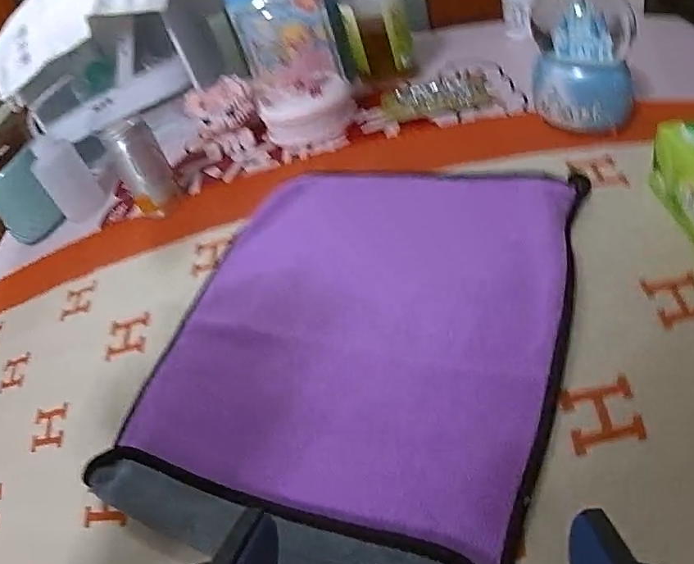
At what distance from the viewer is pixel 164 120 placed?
2.162ft

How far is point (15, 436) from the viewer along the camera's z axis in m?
0.394

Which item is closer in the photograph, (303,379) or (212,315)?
(303,379)

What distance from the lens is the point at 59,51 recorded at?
1.658ft

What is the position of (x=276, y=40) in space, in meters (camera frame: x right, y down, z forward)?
(-0.095, -0.301, 0.568)

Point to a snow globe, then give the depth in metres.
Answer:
(586,57), 0.395 metres

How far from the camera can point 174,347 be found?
386 millimetres

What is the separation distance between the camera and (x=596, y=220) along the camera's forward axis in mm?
359

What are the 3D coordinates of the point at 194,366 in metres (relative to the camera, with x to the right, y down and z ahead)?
(-0.117, 0.060, 0.367)

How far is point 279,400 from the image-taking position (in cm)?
32.4

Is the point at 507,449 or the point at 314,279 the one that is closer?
the point at 507,449

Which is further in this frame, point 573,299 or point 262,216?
point 262,216

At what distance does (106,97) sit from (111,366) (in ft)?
1.261

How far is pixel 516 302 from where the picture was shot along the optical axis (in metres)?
0.319

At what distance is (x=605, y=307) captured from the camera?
1.004ft

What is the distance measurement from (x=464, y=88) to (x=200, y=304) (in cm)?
37.1

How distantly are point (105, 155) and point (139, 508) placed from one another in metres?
0.556

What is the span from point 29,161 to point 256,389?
19.45 inches
